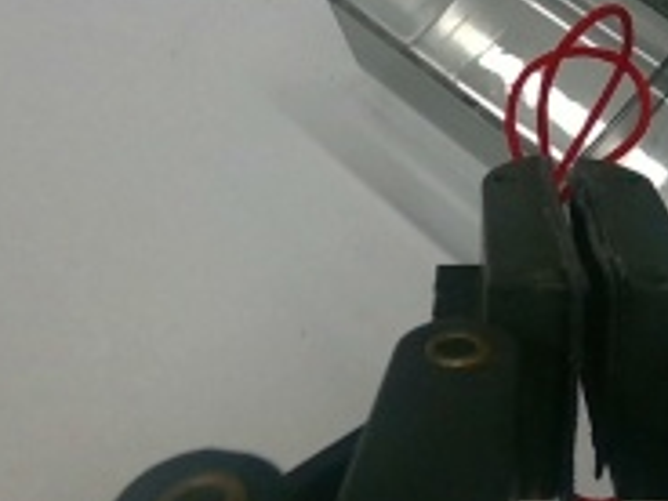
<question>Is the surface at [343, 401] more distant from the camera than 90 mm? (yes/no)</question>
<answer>yes</answer>
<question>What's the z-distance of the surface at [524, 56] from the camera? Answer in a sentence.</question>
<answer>Measured from the camera, the surface at [524, 56] is 195 mm away.</answer>
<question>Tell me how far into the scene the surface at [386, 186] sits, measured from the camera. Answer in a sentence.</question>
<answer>The image puts the surface at [386, 186] at a depth of 197 mm.</answer>
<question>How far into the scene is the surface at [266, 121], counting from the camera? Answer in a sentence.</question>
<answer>The surface at [266, 121] lies at roughly 210 mm from the camera.</answer>
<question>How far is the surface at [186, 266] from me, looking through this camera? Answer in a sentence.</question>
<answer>The image puts the surface at [186, 266] at a depth of 204 mm.</answer>
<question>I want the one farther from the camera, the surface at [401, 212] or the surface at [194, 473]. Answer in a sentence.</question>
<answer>Given the surface at [401, 212] and the surface at [194, 473], the farther one from the lens is the surface at [401, 212].</answer>
